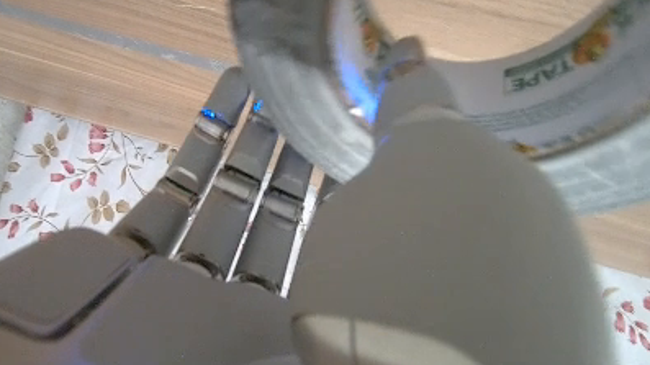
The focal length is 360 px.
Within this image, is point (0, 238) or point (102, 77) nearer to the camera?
point (102, 77)

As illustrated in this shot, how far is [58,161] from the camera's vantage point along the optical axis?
528 mm

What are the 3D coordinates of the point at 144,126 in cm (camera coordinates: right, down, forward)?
(-25.9, -7.4, 49.0)

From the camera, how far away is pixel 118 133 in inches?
21.87

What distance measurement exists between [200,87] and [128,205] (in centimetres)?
28.3

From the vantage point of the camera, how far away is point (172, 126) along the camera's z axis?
0.469 m

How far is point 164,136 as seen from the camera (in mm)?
513

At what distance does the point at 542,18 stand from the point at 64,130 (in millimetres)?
626

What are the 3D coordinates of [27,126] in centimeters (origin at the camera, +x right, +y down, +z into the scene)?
(-48.6, -8.5, 53.0)

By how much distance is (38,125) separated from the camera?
1.749 ft

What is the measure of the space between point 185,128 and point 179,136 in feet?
0.137

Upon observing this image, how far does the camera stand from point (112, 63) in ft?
1.136

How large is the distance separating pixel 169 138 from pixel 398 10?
39.8 cm

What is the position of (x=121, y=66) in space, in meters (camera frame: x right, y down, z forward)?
(-0.208, -0.110, 0.348)

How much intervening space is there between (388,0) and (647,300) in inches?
26.13

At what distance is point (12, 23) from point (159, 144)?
26.7 cm

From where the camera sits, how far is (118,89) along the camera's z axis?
39.9 centimetres

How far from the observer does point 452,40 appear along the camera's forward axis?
0.244 metres

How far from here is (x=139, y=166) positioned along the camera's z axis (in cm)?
55.1
